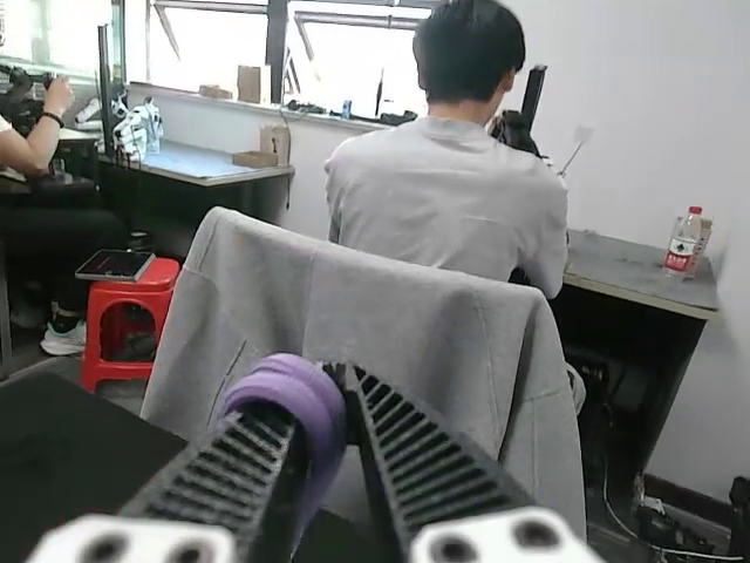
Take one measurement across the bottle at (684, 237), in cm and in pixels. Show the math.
Physical size ≈ 20.3 cm
Opposite edges: (671, 273), (697, 207)
Size in the image = √((697 - 671)² + (273 - 207)²) = 71 px
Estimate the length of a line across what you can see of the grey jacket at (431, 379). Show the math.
Physical size ≈ 56.2 cm
Opposite edges: (169, 314), (575, 415)
Size in the image = √((575 - 169)² + (415 - 314)²) = 418 px
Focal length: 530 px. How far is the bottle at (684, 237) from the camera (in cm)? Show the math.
Distance from the camera = focal length · physical size / size in the image = 530 · 20.3 / 71 = 151.5 cm
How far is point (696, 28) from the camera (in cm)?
152.5
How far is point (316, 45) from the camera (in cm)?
224.1
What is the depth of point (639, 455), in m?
1.741
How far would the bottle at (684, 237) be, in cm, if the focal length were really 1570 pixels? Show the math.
Distance from the camera = focal length · physical size / size in the image = 1570 · 20.3 / 71 = 448.9 cm
